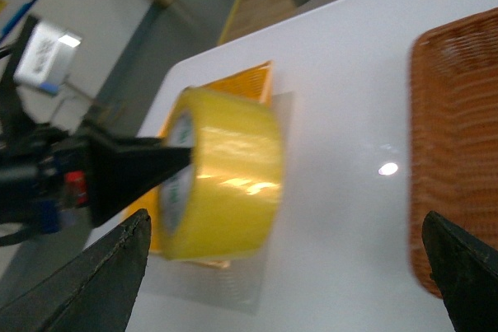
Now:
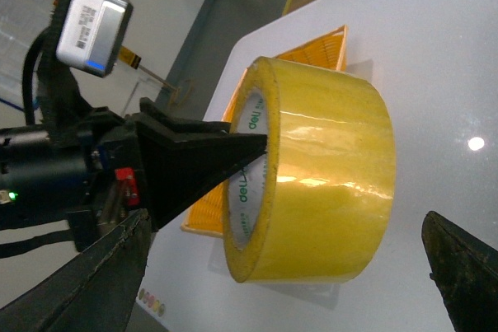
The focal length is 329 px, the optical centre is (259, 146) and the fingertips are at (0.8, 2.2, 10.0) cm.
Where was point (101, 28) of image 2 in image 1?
[56, 59]
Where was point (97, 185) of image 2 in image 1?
[50, 186]
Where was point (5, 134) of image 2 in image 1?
out of view
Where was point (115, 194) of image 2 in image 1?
[67, 194]
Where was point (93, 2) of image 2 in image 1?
[50, 38]
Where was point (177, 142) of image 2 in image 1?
[119, 152]
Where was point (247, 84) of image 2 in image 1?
[178, 107]
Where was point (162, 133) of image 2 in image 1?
[106, 144]
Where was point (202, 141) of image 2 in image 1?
[140, 151]
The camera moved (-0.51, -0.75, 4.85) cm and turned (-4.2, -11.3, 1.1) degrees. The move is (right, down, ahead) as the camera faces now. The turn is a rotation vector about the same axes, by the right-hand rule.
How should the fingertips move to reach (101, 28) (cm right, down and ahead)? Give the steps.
In image 1: (56, 59)
Lens distortion: small
Corrected for the turn = (56, 59) rotated by (4.2, 11.3, -1.1) degrees = (132, 45)
Disparity in x = 132 − 101 = 31 px
Pixels from centre = 132 − 259 = -127 px
Depth = (focal length × move right − pixels from centre × move ahead) / disparity = (329 × (-0.51) − (-127) × 4.85) / 31 = (-167.79 − (-615.95)) / 31 = 448.16 / 31 = 14.5 cm
Right of the camera = (x − centre x) × depth / focal length = (101 − 259) × 14.5 / 329 = -7.0 cm
Down from the camera = (y − centre y) × depth / focal length = (28 − 146) × 14.5 / 329 = -5.2 cm
Offset = (right, down, depth) − fingertips = (-7.0, -5.2, 14.5) − (0.8, 2.2, 10.0) = (-7.8, -7.4, 4.5) cm
If I closed now, would that point be between the fingertips? no
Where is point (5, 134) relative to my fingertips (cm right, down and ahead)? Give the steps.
In image 1: out of view, so can't triangulate
Depth by eye ≈ 16.0 cm
Right of the camera = (x − centre x) × depth / focal length = (5 − 259) × 16.0 / 329 = -12.4 cm
Down from the camera = (y − centre y) × depth / focal length = (134 − 146) × 16.0 / 329 = -0.6 cm
Offset = (right, down, depth) − fingertips = (-12.4, -0.6, 16.0) − (0.8, 2.2, 10.0) = (-13.2, -2.8, 6.0) cm
If I closed now, would that point be between the fingertips? no
